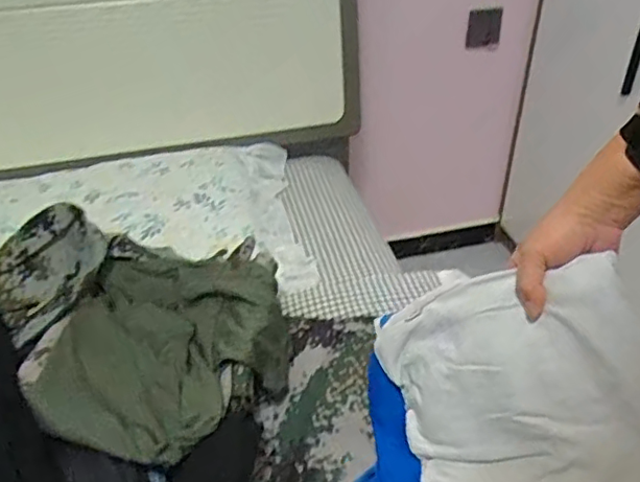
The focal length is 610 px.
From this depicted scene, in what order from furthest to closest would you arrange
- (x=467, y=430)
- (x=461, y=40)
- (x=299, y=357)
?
(x=461, y=40)
(x=299, y=357)
(x=467, y=430)

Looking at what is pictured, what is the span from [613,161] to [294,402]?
1.593 ft

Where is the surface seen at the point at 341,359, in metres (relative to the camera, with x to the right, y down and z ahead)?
(0.030, 0.159, 0.821)

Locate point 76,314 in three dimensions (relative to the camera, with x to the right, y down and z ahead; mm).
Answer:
(-325, 98, 815)

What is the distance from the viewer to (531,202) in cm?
186.3

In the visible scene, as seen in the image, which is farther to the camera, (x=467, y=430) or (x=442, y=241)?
(x=442, y=241)

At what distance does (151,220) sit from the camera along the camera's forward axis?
104.4 cm

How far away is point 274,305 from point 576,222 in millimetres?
398

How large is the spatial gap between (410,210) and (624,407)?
116.3 cm

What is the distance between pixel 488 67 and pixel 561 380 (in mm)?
1189

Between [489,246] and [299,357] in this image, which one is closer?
[299,357]

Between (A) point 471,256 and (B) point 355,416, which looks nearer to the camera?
(B) point 355,416

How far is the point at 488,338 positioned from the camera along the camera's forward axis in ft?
1.829

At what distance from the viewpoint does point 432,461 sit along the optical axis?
60.8 centimetres

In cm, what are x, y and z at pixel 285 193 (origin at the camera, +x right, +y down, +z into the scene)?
(-6.9, -9.4, 121.3)

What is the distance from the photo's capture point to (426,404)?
23.45 inches

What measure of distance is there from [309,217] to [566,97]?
0.936 m

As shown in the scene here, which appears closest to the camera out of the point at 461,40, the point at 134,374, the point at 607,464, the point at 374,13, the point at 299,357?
the point at 607,464

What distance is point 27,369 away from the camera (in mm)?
724

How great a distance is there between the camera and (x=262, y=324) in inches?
30.17

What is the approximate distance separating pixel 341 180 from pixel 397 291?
47.2 cm

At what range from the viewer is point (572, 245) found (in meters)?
0.523

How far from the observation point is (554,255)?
0.525m
